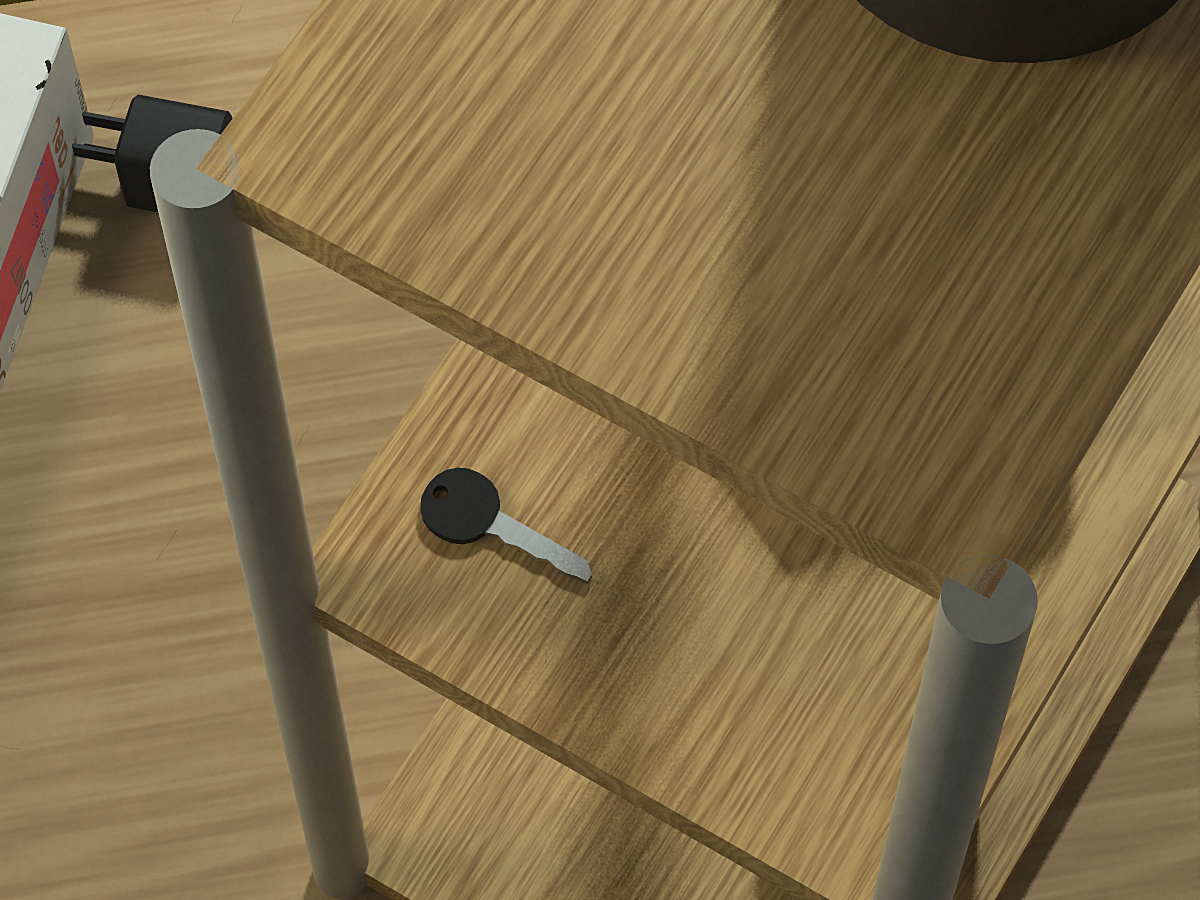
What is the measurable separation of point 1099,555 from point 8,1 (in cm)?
105.5

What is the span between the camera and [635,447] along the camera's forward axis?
0.911 metres

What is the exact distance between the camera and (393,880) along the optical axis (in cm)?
108.5

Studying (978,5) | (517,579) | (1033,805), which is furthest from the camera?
(1033,805)

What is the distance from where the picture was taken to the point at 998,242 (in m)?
0.694

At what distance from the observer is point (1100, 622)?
112.2 cm

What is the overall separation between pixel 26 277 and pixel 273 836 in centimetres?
21.2

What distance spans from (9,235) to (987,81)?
20.06 inches

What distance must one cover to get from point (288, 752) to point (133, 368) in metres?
0.231

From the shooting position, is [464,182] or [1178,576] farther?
[1178,576]

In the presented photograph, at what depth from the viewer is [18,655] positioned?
3.709ft

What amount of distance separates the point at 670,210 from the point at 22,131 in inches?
19.04

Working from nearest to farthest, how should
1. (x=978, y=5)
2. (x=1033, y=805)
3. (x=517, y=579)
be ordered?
(x=978, y=5)
(x=517, y=579)
(x=1033, y=805)

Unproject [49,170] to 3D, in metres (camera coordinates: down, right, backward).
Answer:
(-0.094, -0.184, -1.169)

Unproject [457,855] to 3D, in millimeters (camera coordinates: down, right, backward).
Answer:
(126, -44, -1088)

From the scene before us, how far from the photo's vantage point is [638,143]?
70.3 cm

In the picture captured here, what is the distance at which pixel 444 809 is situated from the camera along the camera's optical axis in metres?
1.095

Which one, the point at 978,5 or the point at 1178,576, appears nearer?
the point at 978,5

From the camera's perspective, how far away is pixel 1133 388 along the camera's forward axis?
0.919m

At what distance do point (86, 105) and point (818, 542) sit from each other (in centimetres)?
42.2

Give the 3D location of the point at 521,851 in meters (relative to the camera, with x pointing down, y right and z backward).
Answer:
(0.125, -0.024, -1.089)

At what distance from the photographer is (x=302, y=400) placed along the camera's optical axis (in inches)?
46.06

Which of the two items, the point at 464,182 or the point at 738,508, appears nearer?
the point at 464,182
